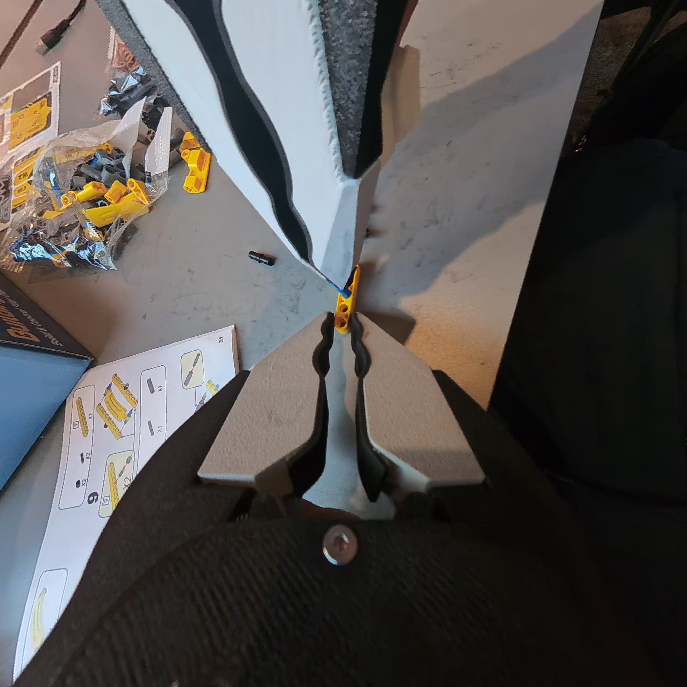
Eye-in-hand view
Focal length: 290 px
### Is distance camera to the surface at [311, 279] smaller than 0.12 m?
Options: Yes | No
No

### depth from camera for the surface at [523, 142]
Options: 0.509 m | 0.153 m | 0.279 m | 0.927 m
0.153 m

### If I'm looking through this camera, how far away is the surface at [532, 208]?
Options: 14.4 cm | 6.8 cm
14.4 cm

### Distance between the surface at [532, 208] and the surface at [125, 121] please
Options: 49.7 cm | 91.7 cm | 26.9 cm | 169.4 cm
26.9 cm

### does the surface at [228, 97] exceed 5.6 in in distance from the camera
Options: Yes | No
No

